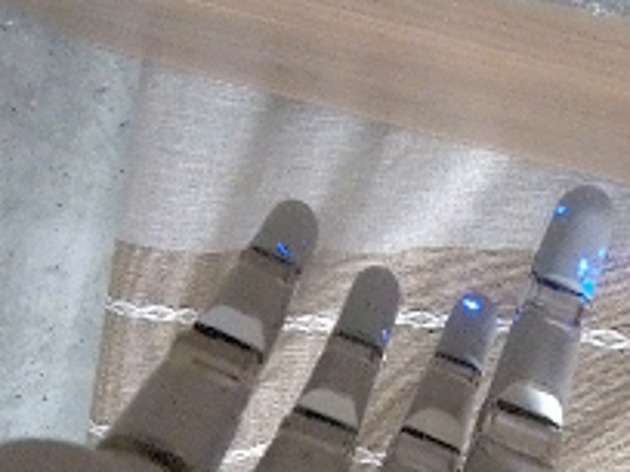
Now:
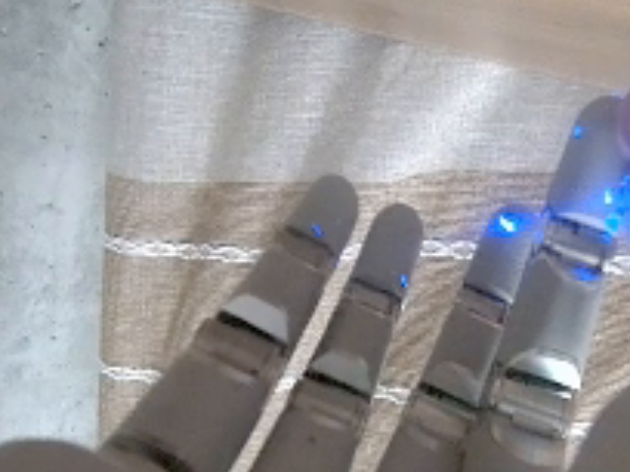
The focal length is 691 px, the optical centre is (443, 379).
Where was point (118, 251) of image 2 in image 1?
[120, 313]
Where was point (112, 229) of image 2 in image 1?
[115, 292]
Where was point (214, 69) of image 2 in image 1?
[226, 149]
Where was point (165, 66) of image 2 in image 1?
[180, 144]
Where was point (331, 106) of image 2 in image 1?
[334, 186]
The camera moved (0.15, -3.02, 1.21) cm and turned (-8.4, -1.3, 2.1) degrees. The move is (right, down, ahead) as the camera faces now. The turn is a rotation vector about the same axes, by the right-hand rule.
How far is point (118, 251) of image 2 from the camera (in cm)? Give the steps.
In image 1: (120, 313)
Lens distortion: small, but non-square pixels can throw off triangulation
Depth ≈ 55.8 cm
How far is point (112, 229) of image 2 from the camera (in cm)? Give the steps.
In image 1: (115, 292)
Lens distortion: small, but non-square pixels can throw off triangulation
Depth ≈ 55.5 cm
